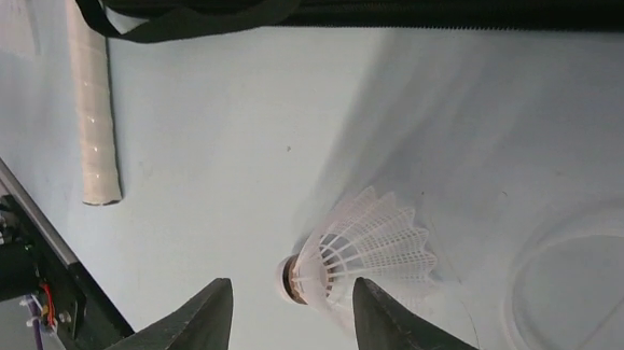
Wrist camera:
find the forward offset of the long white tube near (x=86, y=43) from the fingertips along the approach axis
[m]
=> 0.218 metres
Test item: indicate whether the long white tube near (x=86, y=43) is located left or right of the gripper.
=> left
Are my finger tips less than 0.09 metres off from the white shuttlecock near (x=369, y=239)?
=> yes
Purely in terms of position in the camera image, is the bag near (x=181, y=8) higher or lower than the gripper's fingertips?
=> higher
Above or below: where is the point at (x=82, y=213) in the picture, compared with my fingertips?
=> above
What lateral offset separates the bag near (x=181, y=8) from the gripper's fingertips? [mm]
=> 62 millimetres left
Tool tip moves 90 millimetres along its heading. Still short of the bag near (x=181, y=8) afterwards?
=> yes
